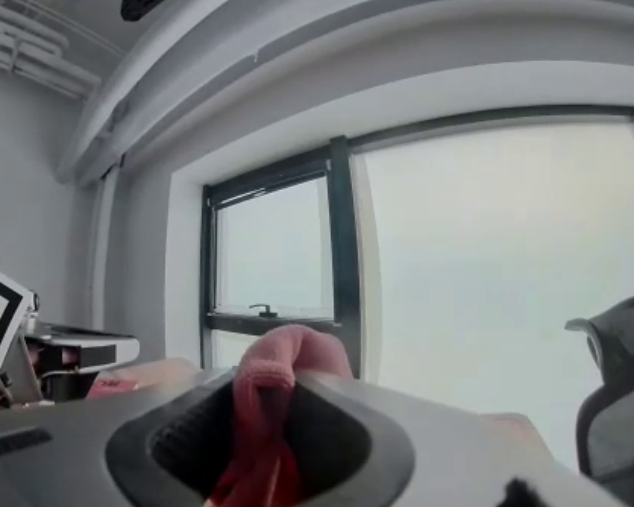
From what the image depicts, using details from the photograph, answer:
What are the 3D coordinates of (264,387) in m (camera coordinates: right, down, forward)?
(-0.018, 0.052, 0.079)

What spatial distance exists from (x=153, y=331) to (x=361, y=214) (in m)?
1.306

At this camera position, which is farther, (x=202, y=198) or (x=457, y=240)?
(x=202, y=198)

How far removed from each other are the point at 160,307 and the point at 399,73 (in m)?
1.563

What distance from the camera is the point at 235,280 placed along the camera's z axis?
4.374 ft

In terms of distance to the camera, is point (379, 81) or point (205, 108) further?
point (205, 108)

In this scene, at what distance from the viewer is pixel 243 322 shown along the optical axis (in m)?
1.206

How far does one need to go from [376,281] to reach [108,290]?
1.788m

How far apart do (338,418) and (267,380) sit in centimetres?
3.0

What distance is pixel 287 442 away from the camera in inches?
3.22

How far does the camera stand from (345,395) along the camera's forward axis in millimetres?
73

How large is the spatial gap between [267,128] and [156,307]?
112.9 cm

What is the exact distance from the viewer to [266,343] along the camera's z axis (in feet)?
0.314

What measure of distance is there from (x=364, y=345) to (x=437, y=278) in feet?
1.338

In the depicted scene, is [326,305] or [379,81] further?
[326,305]

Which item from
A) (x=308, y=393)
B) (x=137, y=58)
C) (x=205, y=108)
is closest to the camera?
(x=308, y=393)

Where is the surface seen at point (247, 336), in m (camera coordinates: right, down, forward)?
(-0.383, 0.481, 1.226)

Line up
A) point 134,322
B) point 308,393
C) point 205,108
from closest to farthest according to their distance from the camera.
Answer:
point 308,393 → point 205,108 → point 134,322

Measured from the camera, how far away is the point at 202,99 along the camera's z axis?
0.940 metres

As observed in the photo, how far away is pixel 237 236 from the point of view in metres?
1.351

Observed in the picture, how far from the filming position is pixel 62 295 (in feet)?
3.602

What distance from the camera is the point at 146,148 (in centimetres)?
117.9

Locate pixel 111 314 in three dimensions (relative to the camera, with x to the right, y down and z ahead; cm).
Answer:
(-150.7, 47.5, 123.9)
